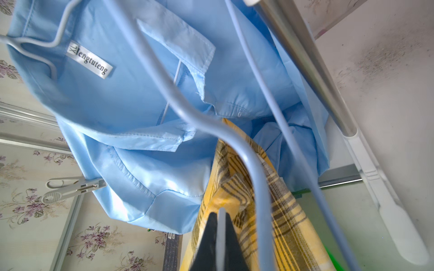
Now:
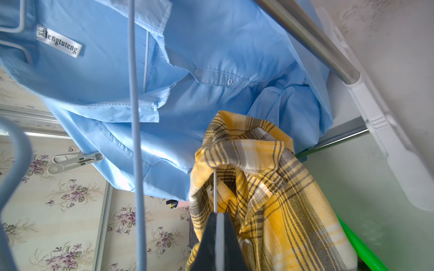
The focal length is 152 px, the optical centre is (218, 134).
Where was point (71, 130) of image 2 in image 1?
[78, 154]
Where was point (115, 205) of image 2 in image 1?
[81, 223]
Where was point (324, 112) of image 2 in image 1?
[321, 154]
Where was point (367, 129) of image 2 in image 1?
[361, 178]
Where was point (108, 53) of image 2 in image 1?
[137, 78]
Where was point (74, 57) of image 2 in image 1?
[102, 78]
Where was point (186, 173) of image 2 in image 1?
[190, 205]
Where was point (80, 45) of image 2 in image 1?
[111, 67]
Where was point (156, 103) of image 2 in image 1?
[182, 137]
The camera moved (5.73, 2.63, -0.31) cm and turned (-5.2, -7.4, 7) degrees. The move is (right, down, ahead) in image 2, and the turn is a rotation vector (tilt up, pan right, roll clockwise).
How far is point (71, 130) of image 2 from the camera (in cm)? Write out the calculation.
Same point in image 1: (78, 154)
Lens distortion: small
Corrected for the turn = (78, 154) rotated by (5.2, 7.4, -7) degrees = (114, 153)
Shift in x = 114 − 71 = 43 px
Pixels from centre = 114 − 218 = -104 px
Depth = (focal length × move right − pixels from centre × move ahead) / shift = (152 × 5.73 − (-104) × (-0.31)) / 43 = (870.96 − 32.24) / 43 = 838.72 / 43 = 19.5 cm
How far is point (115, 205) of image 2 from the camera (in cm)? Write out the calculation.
Same point in image 1: (81, 223)
Lens distortion: small, but non-square pixels can throw off triangulation
Depth ≈ 73.6 cm
